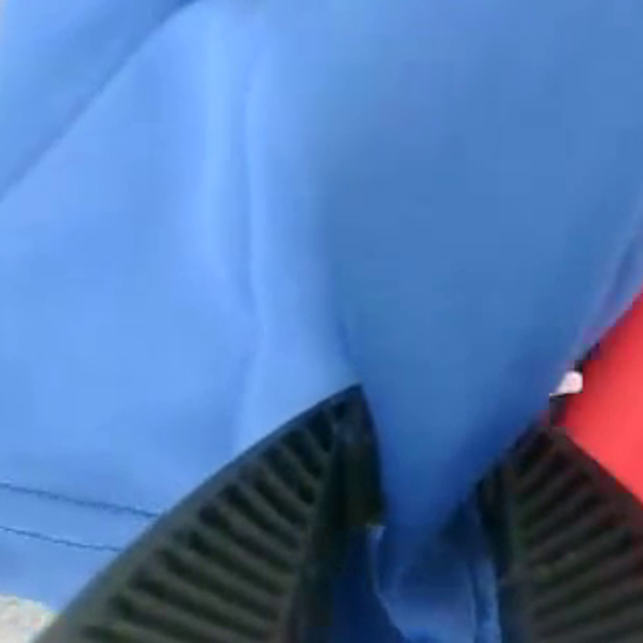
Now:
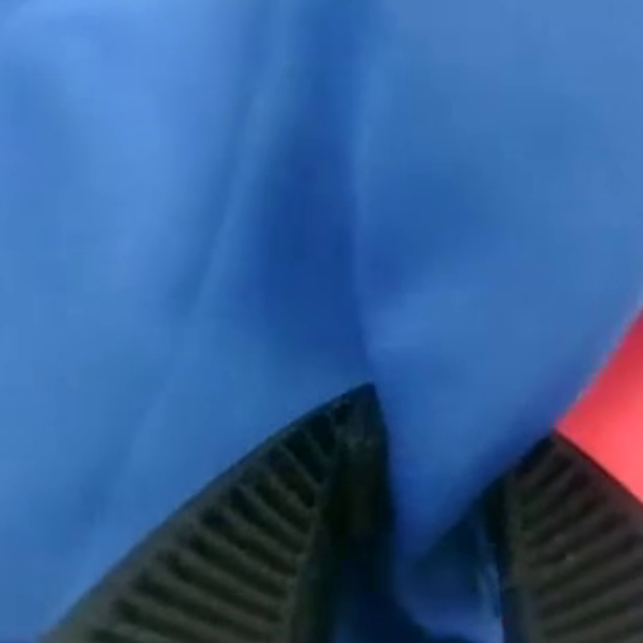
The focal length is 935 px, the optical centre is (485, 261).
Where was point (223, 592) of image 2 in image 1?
on the gripper
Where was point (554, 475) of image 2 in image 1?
on the gripper
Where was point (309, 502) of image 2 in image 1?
on the gripper
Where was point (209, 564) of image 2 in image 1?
on the gripper
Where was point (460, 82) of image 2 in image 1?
out of view
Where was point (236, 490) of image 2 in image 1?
on the gripper
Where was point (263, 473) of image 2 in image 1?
on the gripper
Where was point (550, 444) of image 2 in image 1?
on the gripper
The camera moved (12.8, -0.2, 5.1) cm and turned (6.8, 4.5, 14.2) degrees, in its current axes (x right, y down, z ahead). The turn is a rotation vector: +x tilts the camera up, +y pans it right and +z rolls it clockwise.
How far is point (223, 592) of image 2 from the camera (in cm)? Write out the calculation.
Match in image 1: it moves with the camera, so can't triangulate
Depth ≈ 9.1 cm
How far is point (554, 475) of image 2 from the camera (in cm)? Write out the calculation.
Match in image 1: it moves with the camera, so can't triangulate
Depth ≈ 11.4 cm
